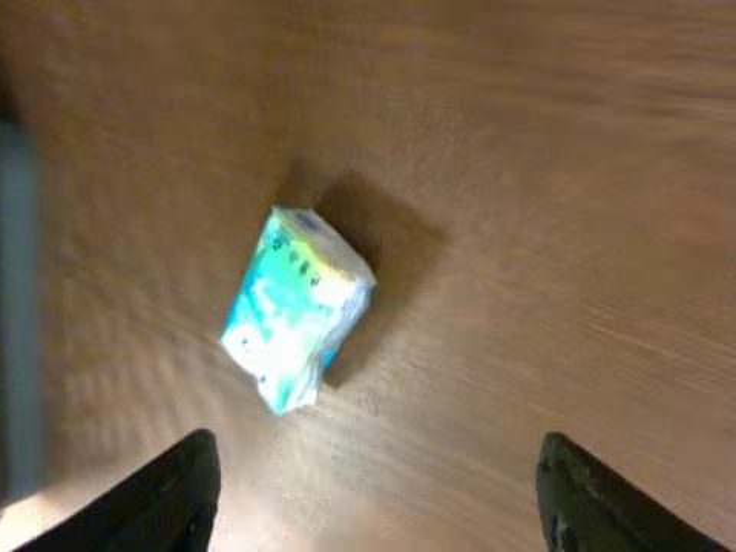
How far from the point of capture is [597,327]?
0.550ft

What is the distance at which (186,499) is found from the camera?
0.079 metres

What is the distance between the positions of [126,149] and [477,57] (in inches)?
9.17

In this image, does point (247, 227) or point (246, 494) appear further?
point (246, 494)

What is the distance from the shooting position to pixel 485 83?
0.180 m

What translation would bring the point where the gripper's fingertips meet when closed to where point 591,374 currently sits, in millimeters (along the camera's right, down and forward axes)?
(76, 0, 75)

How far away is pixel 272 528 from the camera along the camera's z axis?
0.898 ft

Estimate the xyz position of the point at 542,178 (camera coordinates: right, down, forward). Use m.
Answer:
(0.061, -0.034, 0.173)

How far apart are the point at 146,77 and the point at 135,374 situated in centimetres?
19.0

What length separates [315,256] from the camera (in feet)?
0.630

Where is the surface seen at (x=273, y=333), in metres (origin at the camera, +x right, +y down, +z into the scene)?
(-0.039, 0.024, 0.207)

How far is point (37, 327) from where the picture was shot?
0.407 metres

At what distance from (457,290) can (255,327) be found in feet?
0.284

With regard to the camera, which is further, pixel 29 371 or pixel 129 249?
pixel 29 371

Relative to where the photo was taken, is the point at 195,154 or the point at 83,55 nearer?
the point at 195,154

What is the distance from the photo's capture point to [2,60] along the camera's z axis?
1.307 ft

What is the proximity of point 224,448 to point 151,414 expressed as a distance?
0.073m

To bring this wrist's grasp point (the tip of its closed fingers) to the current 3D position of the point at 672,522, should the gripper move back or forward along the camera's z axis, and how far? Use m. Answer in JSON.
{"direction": "back", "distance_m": 0.034}

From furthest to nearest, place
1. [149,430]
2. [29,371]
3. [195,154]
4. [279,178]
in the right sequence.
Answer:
1. [29,371]
2. [149,430]
3. [195,154]
4. [279,178]

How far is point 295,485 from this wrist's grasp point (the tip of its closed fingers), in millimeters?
185

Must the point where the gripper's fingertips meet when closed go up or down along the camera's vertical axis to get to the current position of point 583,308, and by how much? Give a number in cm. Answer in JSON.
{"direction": "up", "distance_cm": 2.3}

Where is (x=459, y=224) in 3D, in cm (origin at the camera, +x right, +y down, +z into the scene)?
(3.5, -2.0, 19.2)

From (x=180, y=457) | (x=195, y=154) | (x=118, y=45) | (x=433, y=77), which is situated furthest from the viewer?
(x=118, y=45)

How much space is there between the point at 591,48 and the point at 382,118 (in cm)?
8.2

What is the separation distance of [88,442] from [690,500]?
1.301 feet

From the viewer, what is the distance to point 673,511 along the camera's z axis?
160 millimetres

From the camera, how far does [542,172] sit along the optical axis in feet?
0.566
